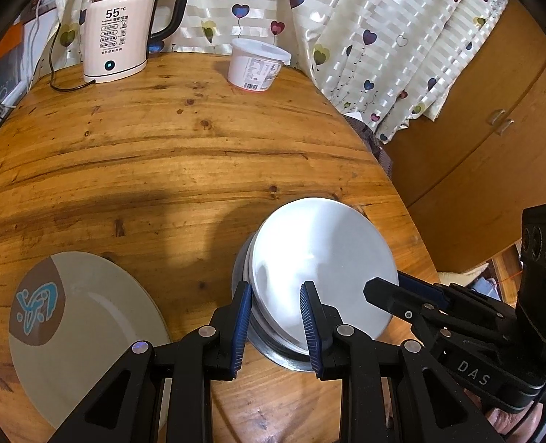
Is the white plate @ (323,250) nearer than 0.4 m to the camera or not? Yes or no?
yes
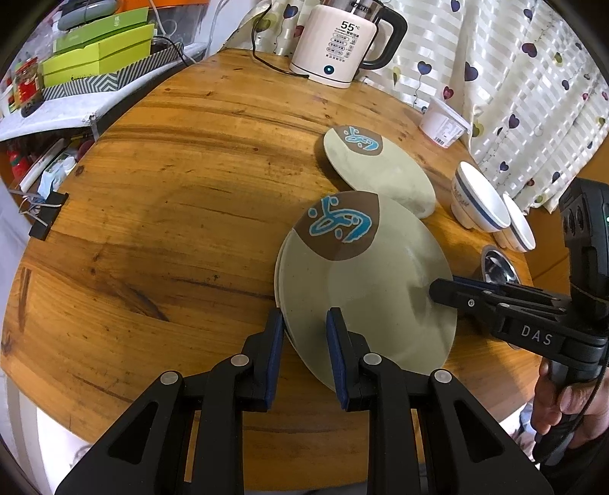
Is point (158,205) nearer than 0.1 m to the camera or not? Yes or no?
no
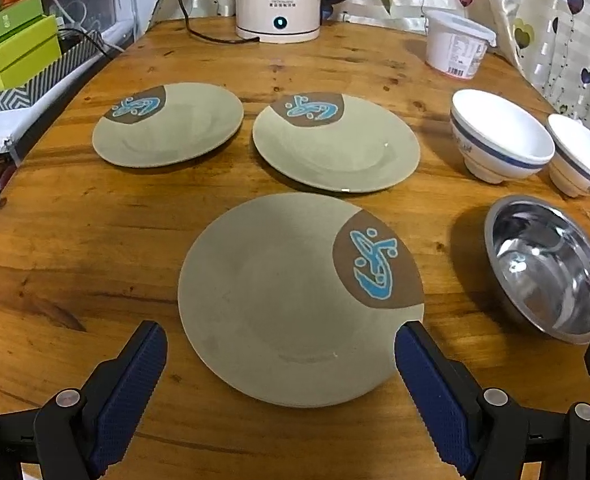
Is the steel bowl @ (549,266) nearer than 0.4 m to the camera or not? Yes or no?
yes
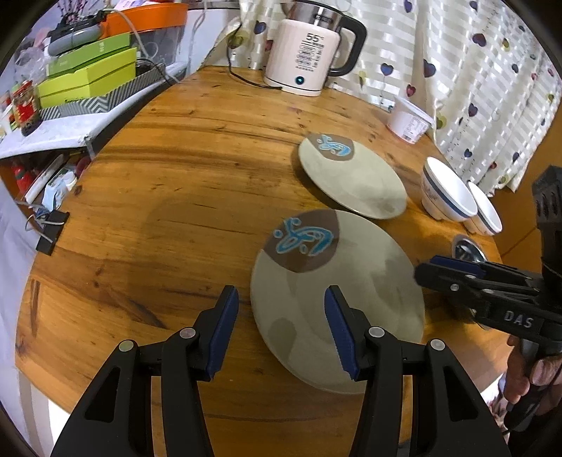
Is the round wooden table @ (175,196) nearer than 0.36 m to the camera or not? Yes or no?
yes
